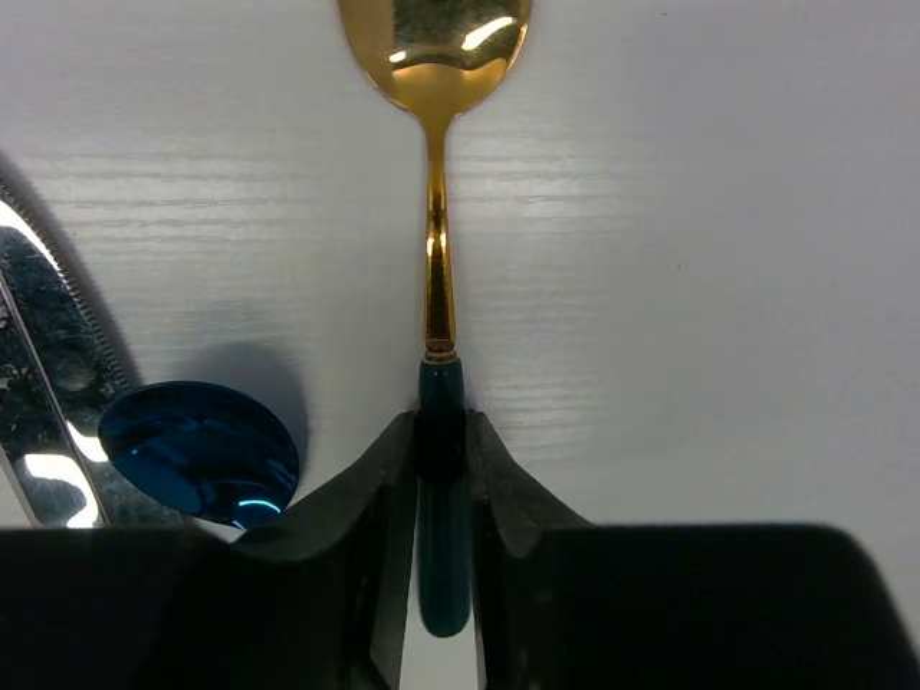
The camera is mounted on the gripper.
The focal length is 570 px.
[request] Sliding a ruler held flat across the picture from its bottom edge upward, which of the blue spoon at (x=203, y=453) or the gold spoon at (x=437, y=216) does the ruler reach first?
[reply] the blue spoon
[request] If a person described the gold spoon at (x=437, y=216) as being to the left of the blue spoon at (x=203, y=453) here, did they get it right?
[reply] no
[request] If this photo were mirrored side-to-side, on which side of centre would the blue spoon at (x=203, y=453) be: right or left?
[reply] right
